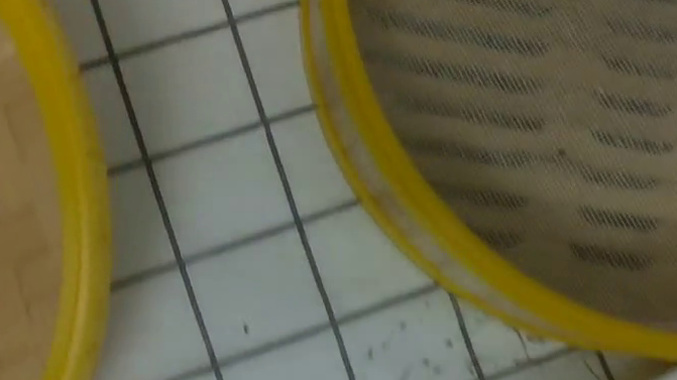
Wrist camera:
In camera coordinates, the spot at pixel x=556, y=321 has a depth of 28.6 cm.
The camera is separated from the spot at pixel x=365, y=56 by 32.1 cm.
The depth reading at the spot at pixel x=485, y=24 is 33.6 cm.
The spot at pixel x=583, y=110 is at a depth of 33.6 cm.
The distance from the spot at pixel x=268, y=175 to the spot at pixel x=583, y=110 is 11.9 cm.
